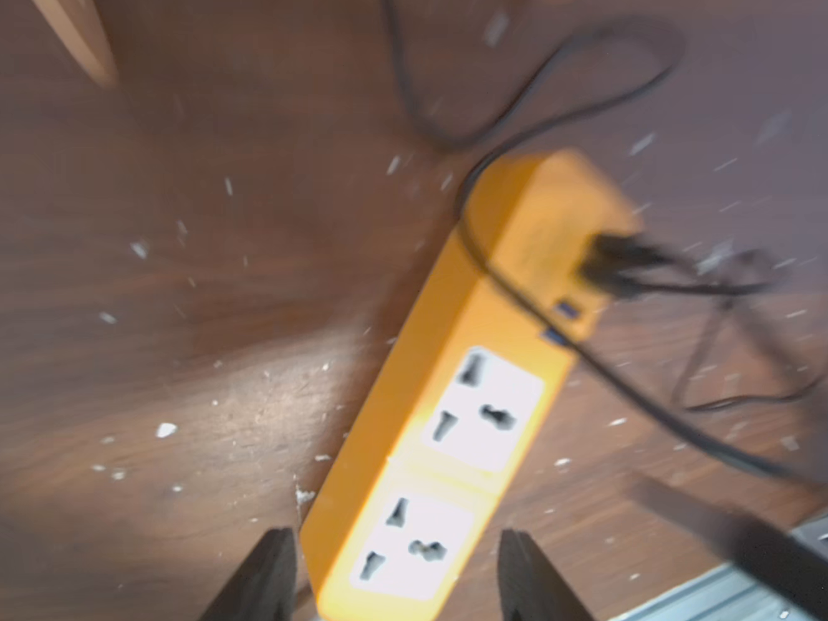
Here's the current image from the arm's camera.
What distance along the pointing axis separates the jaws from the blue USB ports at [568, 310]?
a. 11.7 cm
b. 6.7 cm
b. 6.7 cm
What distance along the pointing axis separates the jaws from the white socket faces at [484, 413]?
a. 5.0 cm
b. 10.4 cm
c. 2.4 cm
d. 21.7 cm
a. 5.0 cm
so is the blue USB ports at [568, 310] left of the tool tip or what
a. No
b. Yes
a. No
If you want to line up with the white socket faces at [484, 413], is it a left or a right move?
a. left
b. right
b. right
